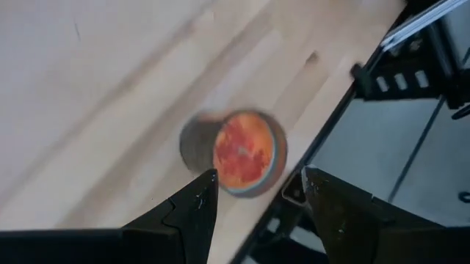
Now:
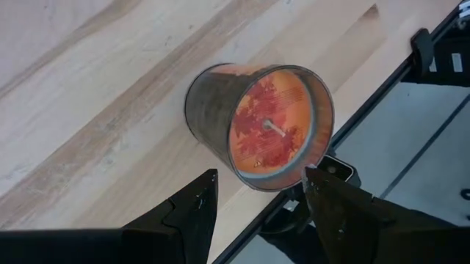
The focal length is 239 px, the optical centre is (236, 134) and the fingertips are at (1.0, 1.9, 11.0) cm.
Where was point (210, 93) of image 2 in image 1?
[197, 134]
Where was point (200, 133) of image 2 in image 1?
[193, 164]
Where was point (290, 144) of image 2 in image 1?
[261, 163]
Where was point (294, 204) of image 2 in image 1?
[276, 224]
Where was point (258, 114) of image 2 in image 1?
[233, 144]
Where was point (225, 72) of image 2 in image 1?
[206, 119]
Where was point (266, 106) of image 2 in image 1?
[238, 138]
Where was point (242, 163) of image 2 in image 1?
[227, 181]
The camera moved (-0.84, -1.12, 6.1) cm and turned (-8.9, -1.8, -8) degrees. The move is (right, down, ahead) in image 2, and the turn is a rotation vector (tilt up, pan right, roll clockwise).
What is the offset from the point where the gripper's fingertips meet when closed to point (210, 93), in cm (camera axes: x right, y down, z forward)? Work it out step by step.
In image 1: (197, 134)
Lens distortion: small
With the camera's turn undone = (197, 134) rotated by (8.9, 1.8, 8) degrees = (207, 92)
Disparity in x = 207 - 210 = -3 px, too small to triangulate
Depth by eye ≈ 15.6 cm
Right of the camera = (x - centre x) · depth / focal length = (210 - 236) · 15.6 / 239 = -1.7 cm
Down from the camera = (y - centre y) · depth / focal length = (93 - 134) · 15.6 / 239 = -2.7 cm
Offset = (right, down, depth) - fingertips = (-1.7, -2.7, 15.6) - (1.0, 1.9, 11.0) = (-2.7, -4.6, 4.6) cm
Is that point where the fingertips would close? no
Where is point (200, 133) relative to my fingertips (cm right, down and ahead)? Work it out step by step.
In image 1: (193, 164)
Lens distortion: small, but the parallax is too slight for a reliable depth
Depth by eye ≈ 17.3 cm
Right of the camera = (x - centre x) · depth / focal length = (200 - 236) · 17.3 / 239 = -2.6 cm
Down from the camera = (y - centre y) · depth / focal length = (133 - 134) · 17.3 / 239 = -0.1 cm
Offset = (right, down, depth) - fingertips = (-2.6, -0.1, 17.3) - (1.0, 1.9, 11.0) = (-3.6, -2.0, 6.3) cm
Is that point where the fingertips would close? no
